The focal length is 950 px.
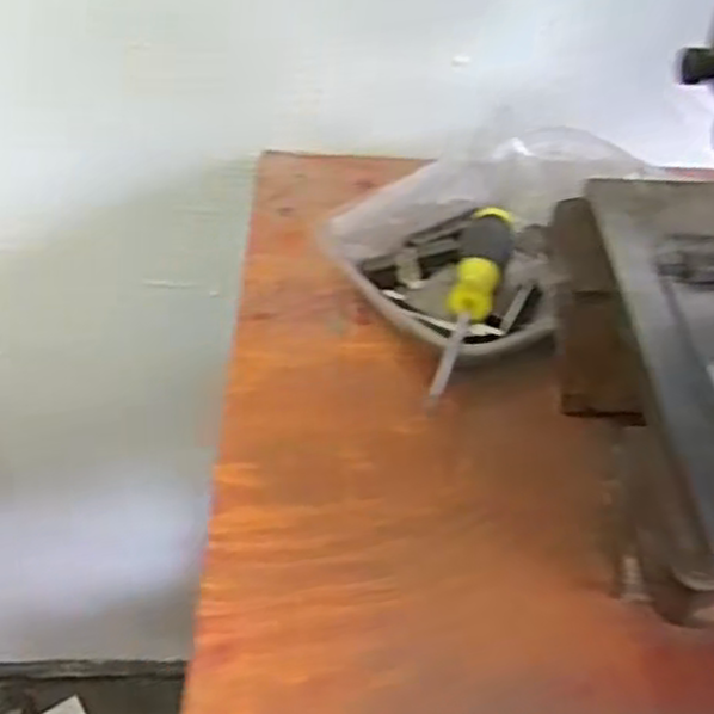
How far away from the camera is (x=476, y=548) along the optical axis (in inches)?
16.69

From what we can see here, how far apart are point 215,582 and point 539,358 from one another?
199 mm

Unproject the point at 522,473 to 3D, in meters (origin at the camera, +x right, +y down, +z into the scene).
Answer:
(0.079, 0.056, 0.454)

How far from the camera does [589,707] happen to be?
1.238ft

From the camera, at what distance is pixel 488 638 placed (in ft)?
1.283

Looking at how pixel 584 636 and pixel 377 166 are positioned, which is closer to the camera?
pixel 584 636

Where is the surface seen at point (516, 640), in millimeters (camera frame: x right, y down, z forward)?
(66, 117, 390)

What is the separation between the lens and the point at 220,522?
1.414ft

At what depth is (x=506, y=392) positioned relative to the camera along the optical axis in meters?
0.492

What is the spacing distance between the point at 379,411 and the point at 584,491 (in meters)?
0.112

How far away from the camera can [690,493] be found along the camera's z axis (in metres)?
0.329

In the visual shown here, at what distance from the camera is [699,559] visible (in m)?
0.315

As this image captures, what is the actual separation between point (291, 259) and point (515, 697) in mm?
291

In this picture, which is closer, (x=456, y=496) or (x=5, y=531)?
(x=456, y=496)

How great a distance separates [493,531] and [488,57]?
1.260 feet

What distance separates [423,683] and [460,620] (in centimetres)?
3.2

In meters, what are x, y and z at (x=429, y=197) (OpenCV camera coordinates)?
(0.041, -0.091, 0.546)

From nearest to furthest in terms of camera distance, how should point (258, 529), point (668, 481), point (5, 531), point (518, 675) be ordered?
point (668, 481)
point (518, 675)
point (258, 529)
point (5, 531)

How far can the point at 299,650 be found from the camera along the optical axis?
384mm

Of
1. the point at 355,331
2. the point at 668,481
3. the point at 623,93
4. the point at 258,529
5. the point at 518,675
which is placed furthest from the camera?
the point at 623,93

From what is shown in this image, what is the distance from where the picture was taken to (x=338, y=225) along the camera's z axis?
53.9cm

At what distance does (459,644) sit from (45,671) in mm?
952

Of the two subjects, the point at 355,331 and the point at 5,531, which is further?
the point at 5,531
